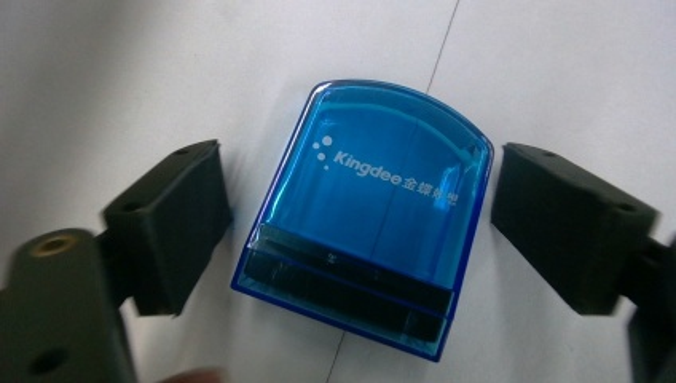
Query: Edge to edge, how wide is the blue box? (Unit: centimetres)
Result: About 4.8cm across.
